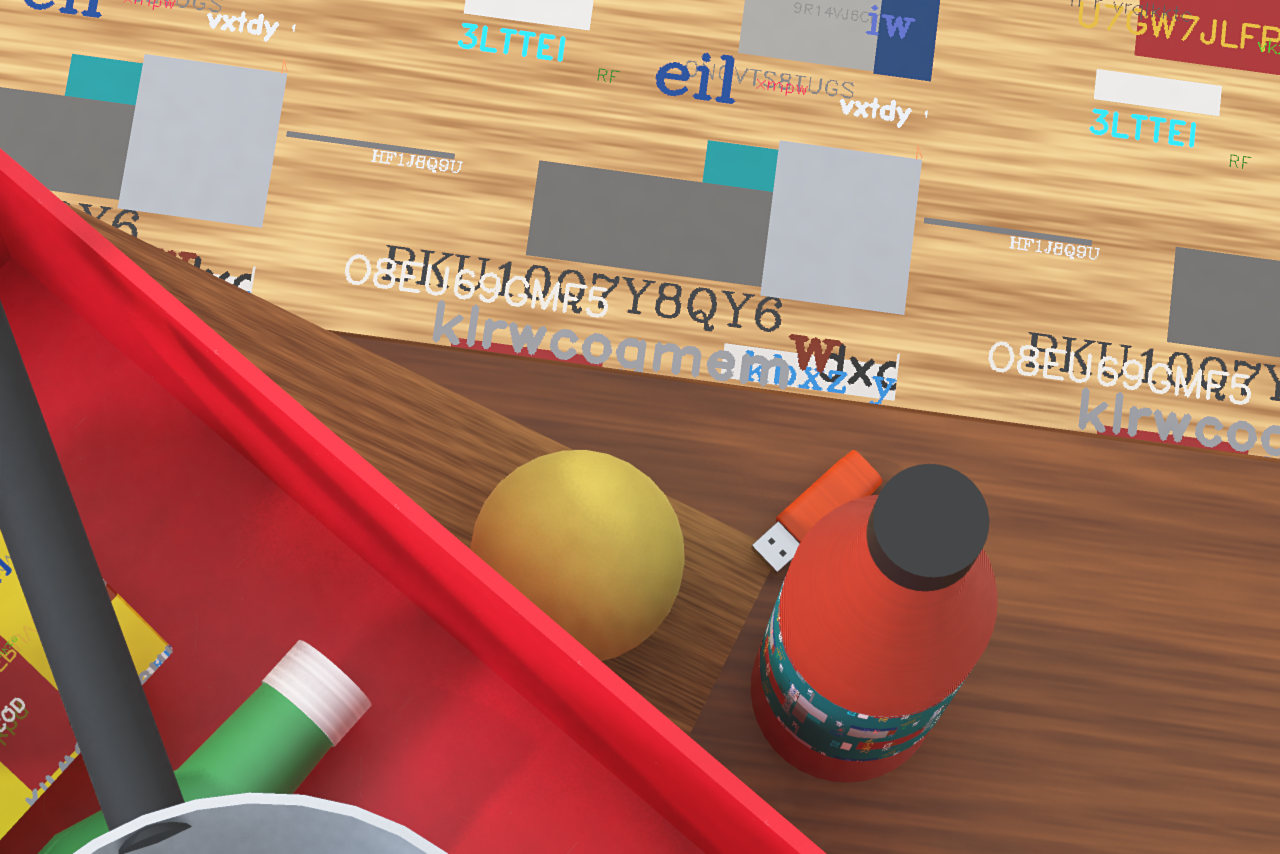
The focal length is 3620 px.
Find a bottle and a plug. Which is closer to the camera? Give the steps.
Bottle: at (876, 626), depth: about 98.2 cm
Plug: at (813, 506), depth: about 115.8 cm
Compare the depths: 98.2 < 115.8
Closer: bottle
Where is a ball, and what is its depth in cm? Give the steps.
Location: (586, 546)
Edges: (512, 472), (670, 607)
Size in pixels = sqrt((670 - 512)^2 + (607 - 472)^2) = 208 px
True size: about 6.4 cm
Distance = focal length * true size / size in pixels = 3620 * 6.4 / 208 = 111.4 cm
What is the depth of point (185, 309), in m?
1.051
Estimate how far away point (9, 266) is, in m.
1.173
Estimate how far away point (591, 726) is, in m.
1.097
